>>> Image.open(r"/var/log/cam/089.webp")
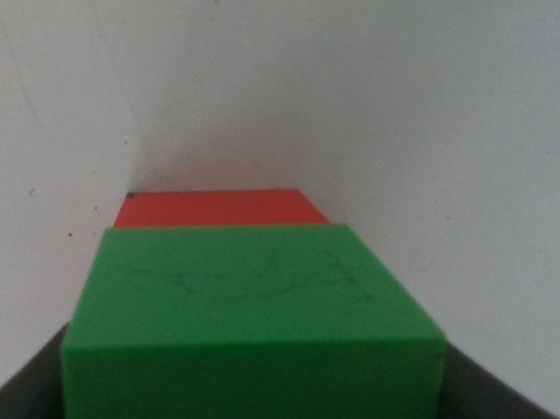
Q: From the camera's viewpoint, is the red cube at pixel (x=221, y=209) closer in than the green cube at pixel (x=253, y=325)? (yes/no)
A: No.
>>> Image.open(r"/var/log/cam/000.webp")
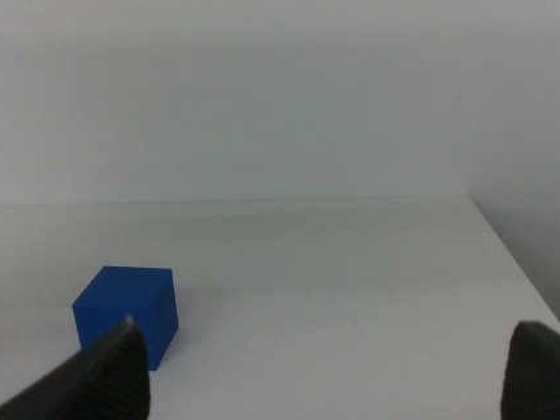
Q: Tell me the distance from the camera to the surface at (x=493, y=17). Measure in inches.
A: ~22.9 in.
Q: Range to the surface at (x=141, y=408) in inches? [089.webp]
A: ~3.3 in.
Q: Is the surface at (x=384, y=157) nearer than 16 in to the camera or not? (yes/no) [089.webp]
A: Yes.
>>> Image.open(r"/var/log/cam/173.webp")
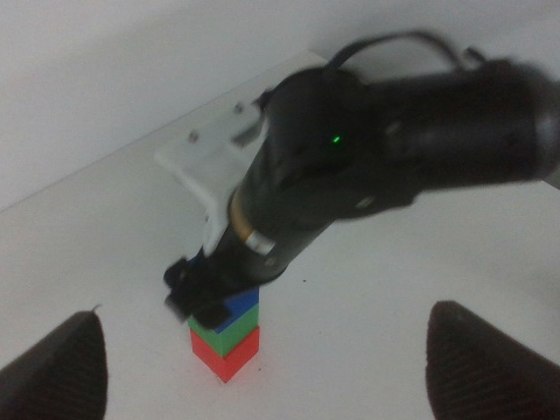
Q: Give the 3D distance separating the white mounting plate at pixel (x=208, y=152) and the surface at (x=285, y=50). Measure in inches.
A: ~26.0 in.
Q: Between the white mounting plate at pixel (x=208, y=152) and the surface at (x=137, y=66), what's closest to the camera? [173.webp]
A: The white mounting plate at pixel (x=208, y=152).
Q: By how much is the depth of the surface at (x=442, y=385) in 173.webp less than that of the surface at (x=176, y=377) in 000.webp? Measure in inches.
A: 11.0 in.
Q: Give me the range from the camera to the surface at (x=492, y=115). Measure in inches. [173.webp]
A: ~8.9 in.
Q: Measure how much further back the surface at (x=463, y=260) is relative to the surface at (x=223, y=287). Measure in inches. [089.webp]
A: ~3.6 in.
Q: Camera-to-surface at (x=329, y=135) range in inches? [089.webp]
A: ~7.1 in.
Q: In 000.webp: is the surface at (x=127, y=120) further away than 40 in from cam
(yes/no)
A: No.
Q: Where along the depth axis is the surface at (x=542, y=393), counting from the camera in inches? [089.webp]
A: ~8.2 in.
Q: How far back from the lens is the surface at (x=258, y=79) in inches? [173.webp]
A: ~36.1 in.
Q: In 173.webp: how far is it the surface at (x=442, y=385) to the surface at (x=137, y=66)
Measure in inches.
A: ~27.3 in.
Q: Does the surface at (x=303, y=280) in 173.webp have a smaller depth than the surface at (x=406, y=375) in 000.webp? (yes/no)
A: No.
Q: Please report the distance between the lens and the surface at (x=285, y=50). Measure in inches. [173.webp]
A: ~37.5 in.
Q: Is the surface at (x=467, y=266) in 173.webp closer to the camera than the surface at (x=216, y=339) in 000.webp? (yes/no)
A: No.
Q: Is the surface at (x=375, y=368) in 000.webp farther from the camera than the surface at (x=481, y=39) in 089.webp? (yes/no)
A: Yes.
